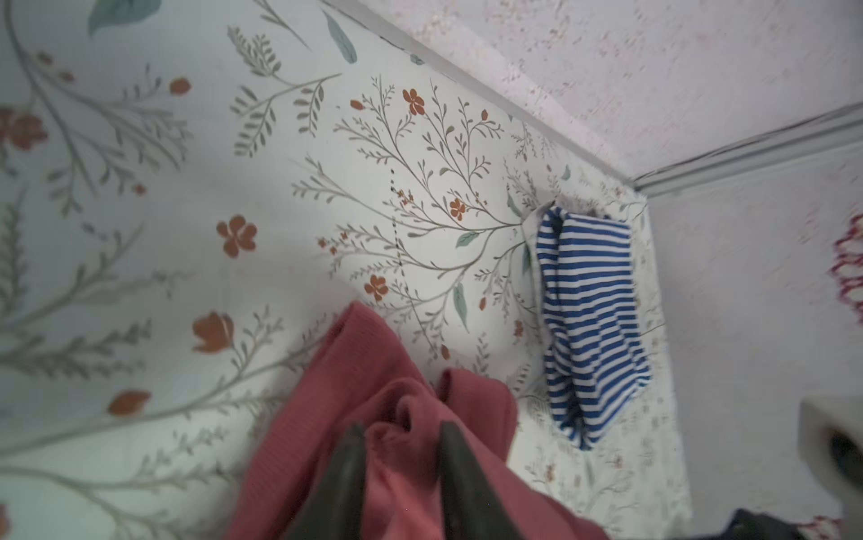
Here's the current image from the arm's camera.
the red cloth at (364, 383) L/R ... left
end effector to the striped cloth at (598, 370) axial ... 128 millimetres
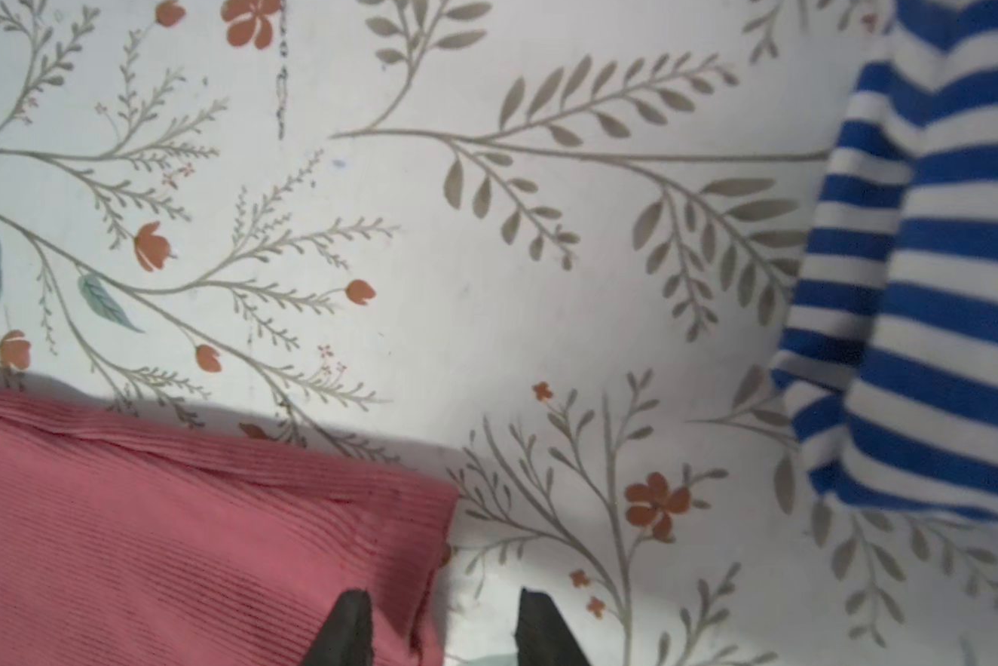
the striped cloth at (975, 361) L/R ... right
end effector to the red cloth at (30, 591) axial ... 37 millimetres
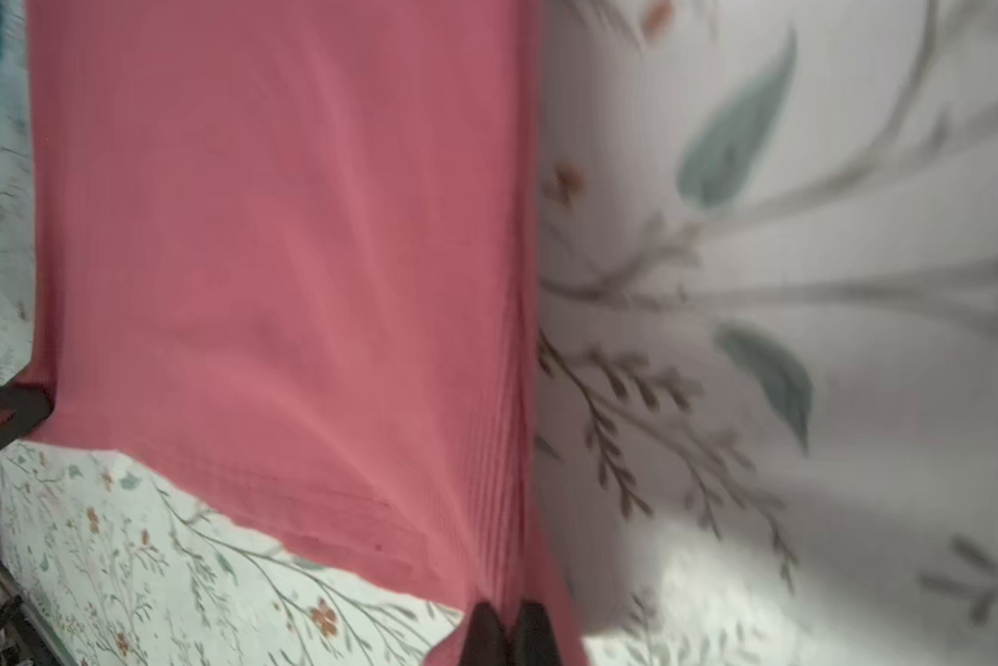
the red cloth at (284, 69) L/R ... left
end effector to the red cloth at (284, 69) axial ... 96 millimetres
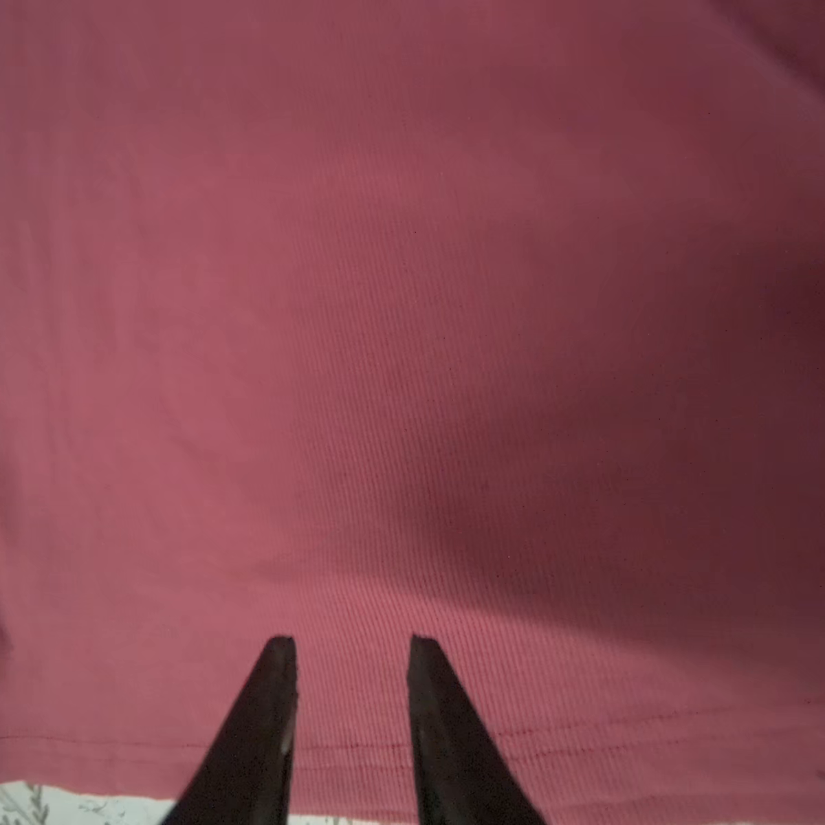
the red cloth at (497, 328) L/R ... right
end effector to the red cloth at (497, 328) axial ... 61 millimetres
